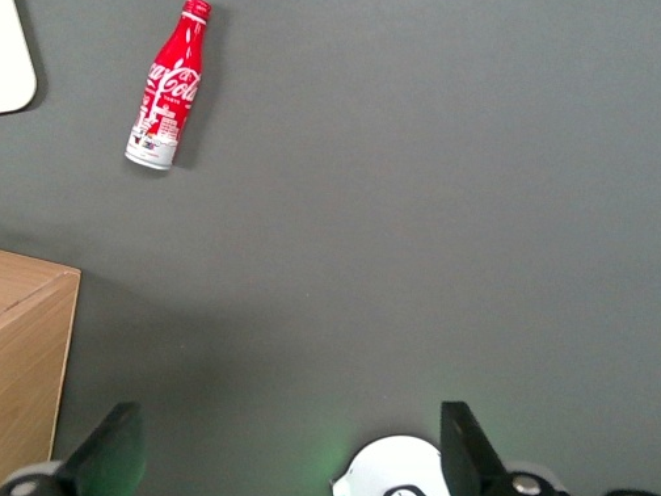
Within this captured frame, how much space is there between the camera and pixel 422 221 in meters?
0.63

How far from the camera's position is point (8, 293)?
1.669 ft

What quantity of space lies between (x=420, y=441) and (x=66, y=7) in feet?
2.27

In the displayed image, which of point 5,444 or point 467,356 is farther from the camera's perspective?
point 467,356

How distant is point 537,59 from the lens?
0.59 m

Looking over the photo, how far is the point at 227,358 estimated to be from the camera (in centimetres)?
65.7

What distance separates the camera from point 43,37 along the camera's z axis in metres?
0.55

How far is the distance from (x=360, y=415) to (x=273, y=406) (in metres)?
0.12

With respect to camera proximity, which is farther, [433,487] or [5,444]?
[433,487]

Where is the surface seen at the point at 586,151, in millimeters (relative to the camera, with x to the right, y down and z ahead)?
(312, -118, 617)

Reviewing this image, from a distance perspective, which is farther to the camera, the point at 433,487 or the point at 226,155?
the point at 433,487

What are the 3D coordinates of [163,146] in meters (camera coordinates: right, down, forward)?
(-0.184, -0.112, 0.549)

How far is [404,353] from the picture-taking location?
670mm

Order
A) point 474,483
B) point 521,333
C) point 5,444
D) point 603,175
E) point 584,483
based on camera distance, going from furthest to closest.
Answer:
point 584,483
point 521,333
point 603,175
point 5,444
point 474,483

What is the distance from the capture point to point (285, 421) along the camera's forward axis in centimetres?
68.3

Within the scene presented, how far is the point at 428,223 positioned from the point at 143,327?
383mm

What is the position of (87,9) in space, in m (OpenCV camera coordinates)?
(-0.271, -0.266, 0.547)

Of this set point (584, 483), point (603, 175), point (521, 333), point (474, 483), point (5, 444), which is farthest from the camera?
point (584, 483)

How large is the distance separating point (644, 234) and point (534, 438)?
0.31 metres

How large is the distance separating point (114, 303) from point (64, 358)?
0.09 meters

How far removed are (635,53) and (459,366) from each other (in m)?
0.44

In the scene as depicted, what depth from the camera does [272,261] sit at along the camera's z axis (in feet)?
2.07

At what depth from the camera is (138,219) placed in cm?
60.7
